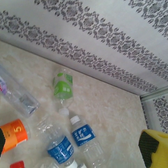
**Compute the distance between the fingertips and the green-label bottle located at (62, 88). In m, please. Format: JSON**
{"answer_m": 0.350}

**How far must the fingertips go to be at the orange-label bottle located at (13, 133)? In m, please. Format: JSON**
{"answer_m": 0.252}

